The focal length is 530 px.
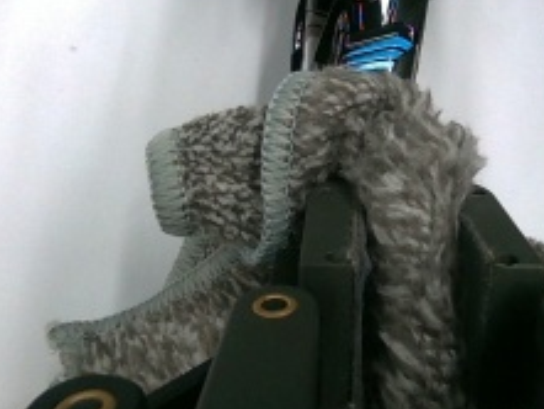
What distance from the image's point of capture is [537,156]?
0.184 meters

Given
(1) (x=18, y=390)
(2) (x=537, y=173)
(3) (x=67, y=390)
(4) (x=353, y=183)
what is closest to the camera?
(3) (x=67, y=390)

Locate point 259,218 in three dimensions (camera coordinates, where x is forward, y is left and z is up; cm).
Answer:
(9.4, 0.2, -0.2)

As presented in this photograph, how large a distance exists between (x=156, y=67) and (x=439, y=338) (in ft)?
0.480

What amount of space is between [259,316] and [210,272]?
0.035 meters

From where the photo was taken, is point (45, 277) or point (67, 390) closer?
point (67, 390)

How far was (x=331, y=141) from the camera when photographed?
0.088 m

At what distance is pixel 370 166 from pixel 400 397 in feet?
0.116

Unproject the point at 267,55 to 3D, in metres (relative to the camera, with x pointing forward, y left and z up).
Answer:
(0.193, 0.001, 0.054)

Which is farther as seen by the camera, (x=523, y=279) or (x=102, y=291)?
(x=102, y=291)

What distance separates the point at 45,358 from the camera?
162mm

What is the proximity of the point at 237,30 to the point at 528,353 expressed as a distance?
158 millimetres

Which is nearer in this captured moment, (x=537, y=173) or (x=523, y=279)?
(x=523, y=279)

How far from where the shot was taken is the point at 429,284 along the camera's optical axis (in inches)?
3.04

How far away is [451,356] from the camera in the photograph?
0.075 meters

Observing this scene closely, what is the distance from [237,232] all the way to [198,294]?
1.3cm

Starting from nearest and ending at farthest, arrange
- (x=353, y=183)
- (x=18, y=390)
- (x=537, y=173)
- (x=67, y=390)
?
1. (x=67, y=390)
2. (x=353, y=183)
3. (x=18, y=390)
4. (x=537, y=173)

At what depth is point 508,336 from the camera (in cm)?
7.0

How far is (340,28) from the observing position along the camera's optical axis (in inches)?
5.54

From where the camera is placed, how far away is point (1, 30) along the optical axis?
19.1cm

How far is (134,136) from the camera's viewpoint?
0.182 metres

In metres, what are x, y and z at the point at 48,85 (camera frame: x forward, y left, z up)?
(0.186, 0.073, 0.040)

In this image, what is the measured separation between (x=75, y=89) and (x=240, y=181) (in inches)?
4.55
